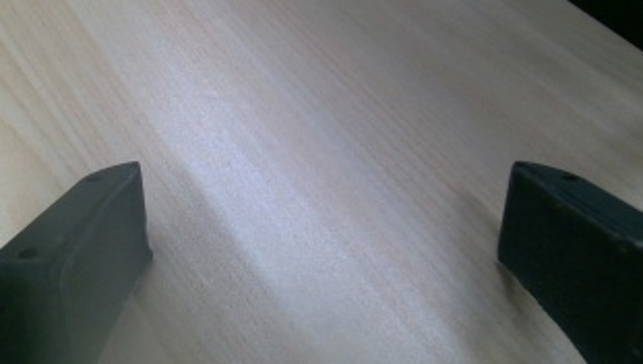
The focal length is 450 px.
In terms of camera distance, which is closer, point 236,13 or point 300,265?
point 300,265

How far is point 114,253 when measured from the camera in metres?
0.073

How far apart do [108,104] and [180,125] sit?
0.072ft

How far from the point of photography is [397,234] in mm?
106

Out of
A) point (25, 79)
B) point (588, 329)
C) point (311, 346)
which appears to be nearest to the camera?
point (588, 329)

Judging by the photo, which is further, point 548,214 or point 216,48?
point 216,48

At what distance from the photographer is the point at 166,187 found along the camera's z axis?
108mm

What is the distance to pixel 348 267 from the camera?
0.335 feet

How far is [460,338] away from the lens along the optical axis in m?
0.097

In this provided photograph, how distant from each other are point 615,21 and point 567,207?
9.2cm

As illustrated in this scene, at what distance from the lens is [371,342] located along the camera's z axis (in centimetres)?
9.6

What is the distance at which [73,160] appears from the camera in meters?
0.109

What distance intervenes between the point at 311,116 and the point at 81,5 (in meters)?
0.084

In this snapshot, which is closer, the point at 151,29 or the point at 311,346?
the point at 311,346

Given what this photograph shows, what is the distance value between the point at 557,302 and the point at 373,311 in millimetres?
35

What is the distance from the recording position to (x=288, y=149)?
11.4cm

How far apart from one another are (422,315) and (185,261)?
5.3 centimetres

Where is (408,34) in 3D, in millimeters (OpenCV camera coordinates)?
(25, -44, 134)

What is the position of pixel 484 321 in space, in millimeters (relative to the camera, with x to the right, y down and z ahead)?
(34, 29, 99)

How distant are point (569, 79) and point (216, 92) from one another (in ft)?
0.321

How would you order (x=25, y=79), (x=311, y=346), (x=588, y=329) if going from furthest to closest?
(x=25, y=79)
(x=311, y=346)
(x=588, y=329)

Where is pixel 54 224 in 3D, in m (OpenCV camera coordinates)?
(-0.039, 0.006, 0.063)

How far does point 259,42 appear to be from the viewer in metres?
0.130
